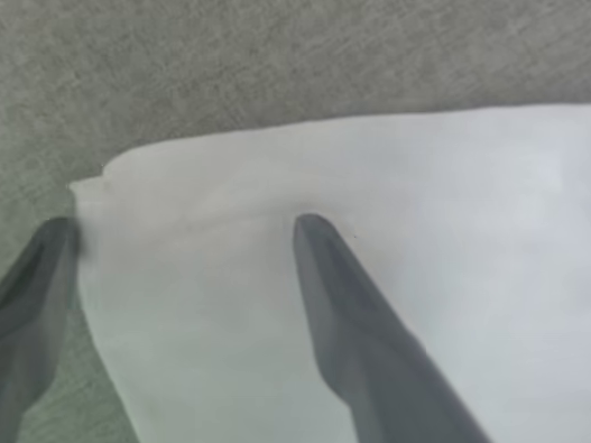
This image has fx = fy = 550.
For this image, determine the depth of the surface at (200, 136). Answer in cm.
The surface at (200, 136) sits about 10.5 cm away.
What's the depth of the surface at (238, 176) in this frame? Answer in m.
0.102 m, roughly.
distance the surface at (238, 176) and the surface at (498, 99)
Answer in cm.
The distance is about 5.4 cm.
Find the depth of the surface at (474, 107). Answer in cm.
I'd say 11.4 cm.
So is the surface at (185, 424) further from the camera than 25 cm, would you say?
No.
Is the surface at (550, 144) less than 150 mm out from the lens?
Yes.
